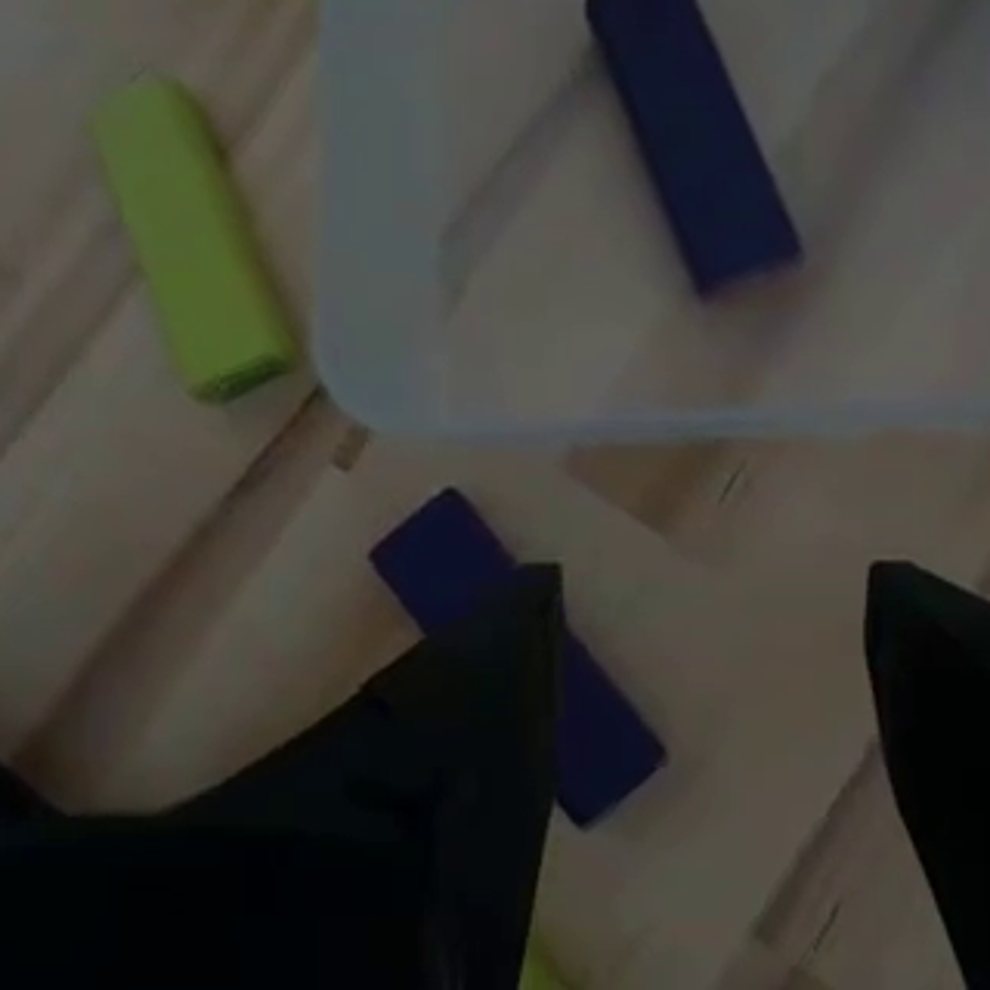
Euclidean distance to the purple block at (694, 125) from fingertips = 14.8 cm.
wrist-cam gripper alignment to the yellow-green block at (193, 239) = Left: 11.0 cm and up: 2.1 cm.
end effector to the yellow-green block at (193, 239) axial = 13.6 cm.
